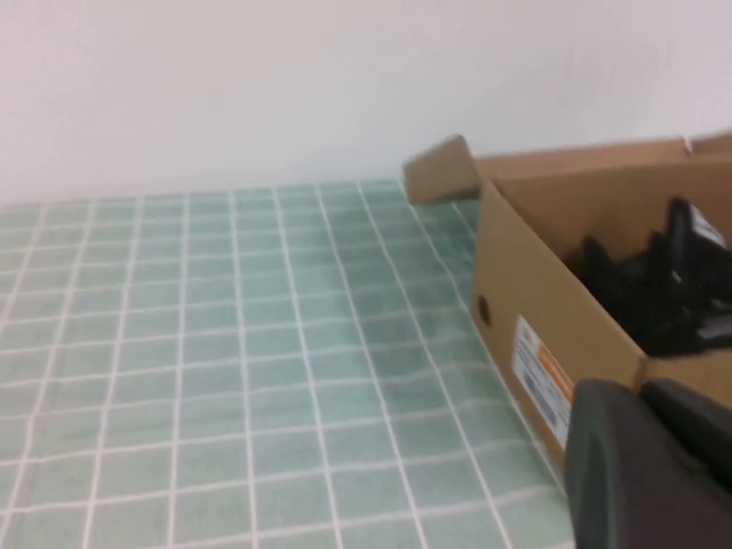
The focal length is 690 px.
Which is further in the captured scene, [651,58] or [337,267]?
[651,58]

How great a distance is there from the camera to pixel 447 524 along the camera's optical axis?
1.330 feet

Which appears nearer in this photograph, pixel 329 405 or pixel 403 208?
pixel 329 405

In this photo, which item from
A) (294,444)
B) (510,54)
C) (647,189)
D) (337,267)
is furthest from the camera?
(510,54)

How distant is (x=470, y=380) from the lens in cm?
50.8

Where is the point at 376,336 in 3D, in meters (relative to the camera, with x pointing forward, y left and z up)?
(0.550, -0.012, -0.042)

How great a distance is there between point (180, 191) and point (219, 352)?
0.272 meters

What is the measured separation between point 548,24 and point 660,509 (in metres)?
0.710

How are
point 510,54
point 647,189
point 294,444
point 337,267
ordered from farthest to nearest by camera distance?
point 510,54 → point 337,267 → point 647,189 → point 294,444

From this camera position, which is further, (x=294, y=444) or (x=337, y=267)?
(x=337, y=267)

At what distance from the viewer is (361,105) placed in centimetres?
71.9

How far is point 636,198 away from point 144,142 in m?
0.470

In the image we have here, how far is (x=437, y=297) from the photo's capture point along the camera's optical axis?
0.594 meters

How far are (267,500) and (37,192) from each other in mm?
468

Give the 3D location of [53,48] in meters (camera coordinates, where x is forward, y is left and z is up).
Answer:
(0.639, 0.283, 0.217)

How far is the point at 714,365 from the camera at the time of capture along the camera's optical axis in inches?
13.82

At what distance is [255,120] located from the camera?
2.328 ft

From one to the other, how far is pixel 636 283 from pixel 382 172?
35.2cm

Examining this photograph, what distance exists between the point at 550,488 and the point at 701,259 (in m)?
0.199

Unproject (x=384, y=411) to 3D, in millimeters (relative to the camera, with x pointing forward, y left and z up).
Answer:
(481, -16, -89)

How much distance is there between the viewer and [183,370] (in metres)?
0.518

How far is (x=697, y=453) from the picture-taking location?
91 mm

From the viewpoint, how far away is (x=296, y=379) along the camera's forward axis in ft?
1.672
